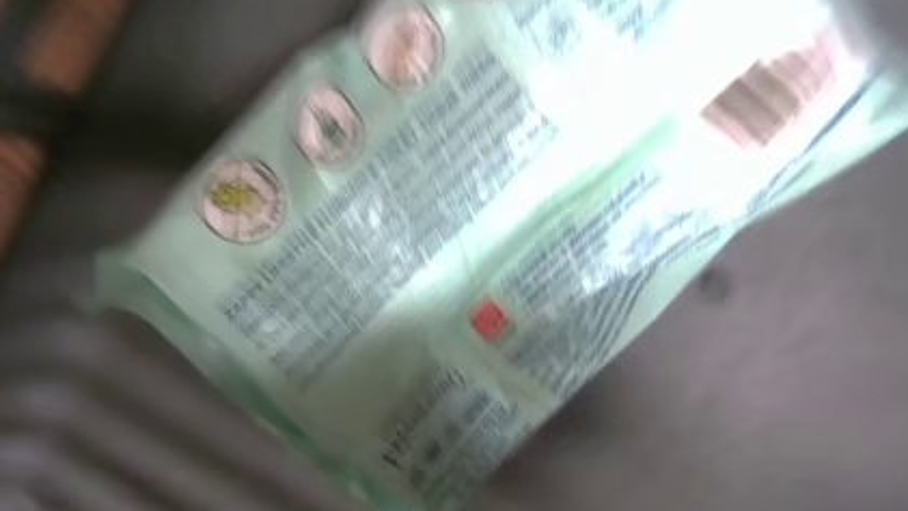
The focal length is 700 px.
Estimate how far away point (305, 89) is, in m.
0.121
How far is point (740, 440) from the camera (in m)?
0.143
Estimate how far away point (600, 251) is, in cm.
13.0
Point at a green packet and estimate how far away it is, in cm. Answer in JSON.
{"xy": [600, 80], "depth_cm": 12.4}
